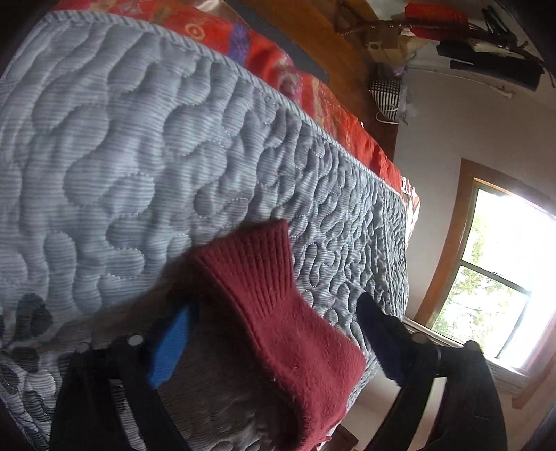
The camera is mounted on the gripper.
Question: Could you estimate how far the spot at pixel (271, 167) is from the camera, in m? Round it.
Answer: Approx. 0.13 meters

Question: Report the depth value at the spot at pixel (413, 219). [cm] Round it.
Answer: Approx. 108 centimeters

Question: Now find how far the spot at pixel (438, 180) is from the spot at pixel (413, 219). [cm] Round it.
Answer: Approx. 71 centimeters

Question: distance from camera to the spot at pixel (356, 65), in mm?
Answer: Approx. 1150 millimeters

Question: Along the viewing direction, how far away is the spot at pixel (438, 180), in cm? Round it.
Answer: Approx. 137 centimeters

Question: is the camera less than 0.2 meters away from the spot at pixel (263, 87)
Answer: Yep

